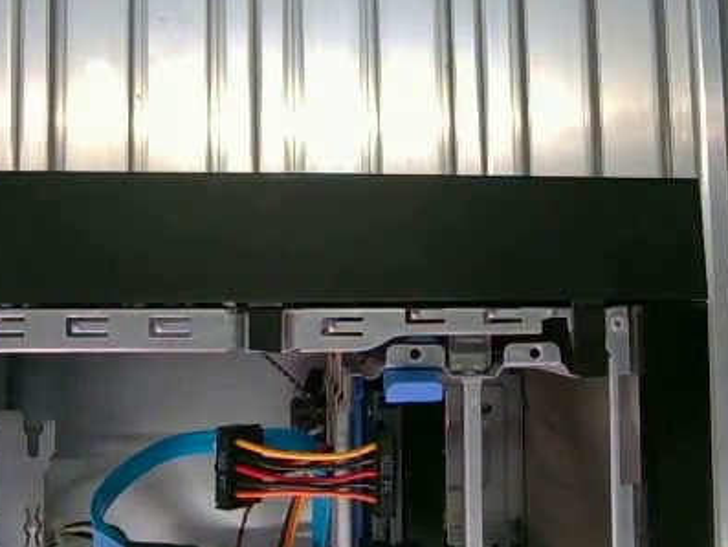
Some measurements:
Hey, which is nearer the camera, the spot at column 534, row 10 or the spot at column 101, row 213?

Depth-wise, of the spot at column 534, row 10 and the spot at column 101, row 213, the nearer is the spot at column 101, row 213.

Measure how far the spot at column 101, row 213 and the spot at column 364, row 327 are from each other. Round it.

Between the spot at column 101, row 213 and the spot at column 364, row 327, the distance is 8 centimetres.

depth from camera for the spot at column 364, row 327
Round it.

The camera sees the spot at column 364, row 327 at a depth of 20 centimetres.

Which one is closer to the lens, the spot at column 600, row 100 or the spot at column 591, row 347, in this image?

Comparing the spot at column 600, row 100 with the spot at column 591, row 347, the nearer to the camera is the spot at column 591, row 347.

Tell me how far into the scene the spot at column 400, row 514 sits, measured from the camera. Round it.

The spot at column 400, row 514 is at a depth of 22 centimetres.

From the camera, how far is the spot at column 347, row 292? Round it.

The spot at column 347, row 292 appears at a camera distance of 20 centimetres.

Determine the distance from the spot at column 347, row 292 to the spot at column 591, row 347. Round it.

The spot at column 347, row 292 and the spot at column 591, row 347 are 7 centimetres apart.

